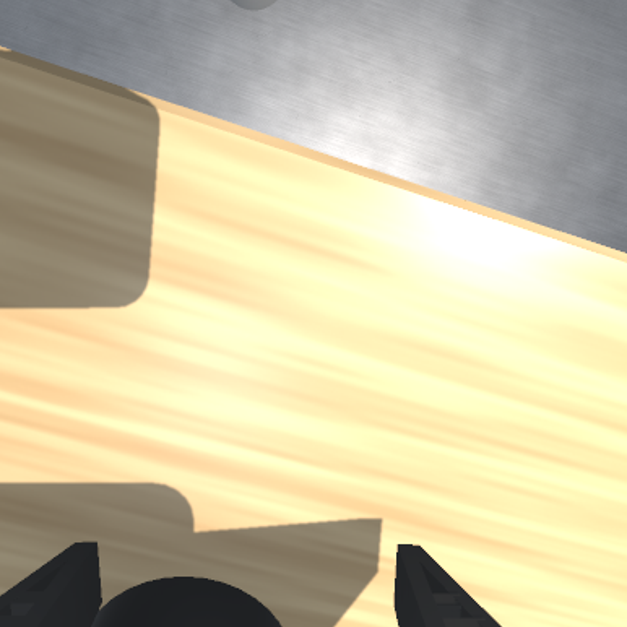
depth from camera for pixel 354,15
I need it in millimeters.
778
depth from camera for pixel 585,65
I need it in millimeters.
807
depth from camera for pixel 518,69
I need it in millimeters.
803
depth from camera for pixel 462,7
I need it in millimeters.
783
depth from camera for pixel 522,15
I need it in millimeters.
789
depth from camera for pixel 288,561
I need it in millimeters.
132
